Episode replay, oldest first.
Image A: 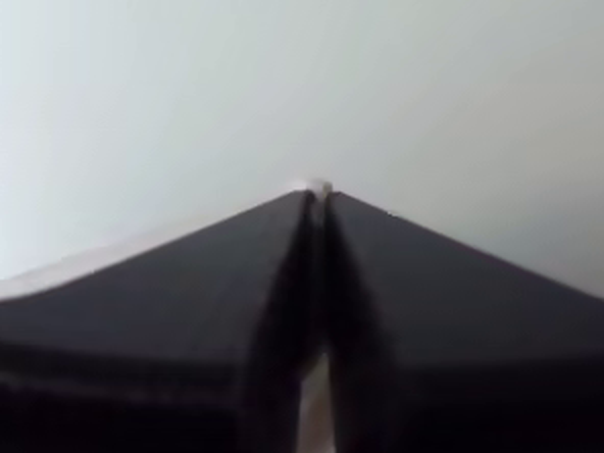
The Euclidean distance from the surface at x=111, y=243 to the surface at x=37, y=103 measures 5 in.
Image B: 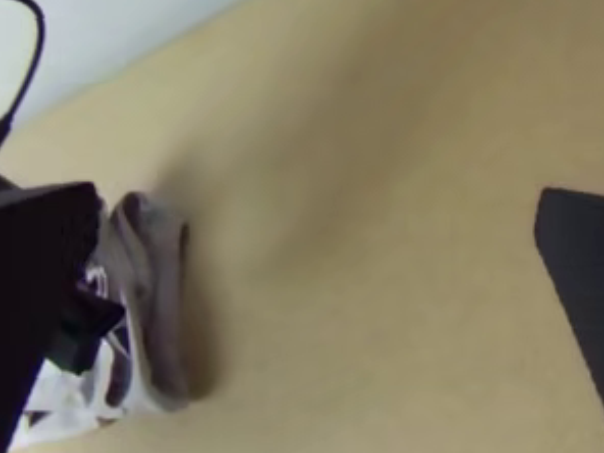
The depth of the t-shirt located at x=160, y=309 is 22 in.
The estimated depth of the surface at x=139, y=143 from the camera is 27 in.
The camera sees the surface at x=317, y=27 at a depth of 23 in.
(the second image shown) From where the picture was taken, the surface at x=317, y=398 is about 18 in away.
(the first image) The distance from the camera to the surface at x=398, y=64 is 18 in.
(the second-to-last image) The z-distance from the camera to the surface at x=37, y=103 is 23 in.
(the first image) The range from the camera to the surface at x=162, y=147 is 22 in.
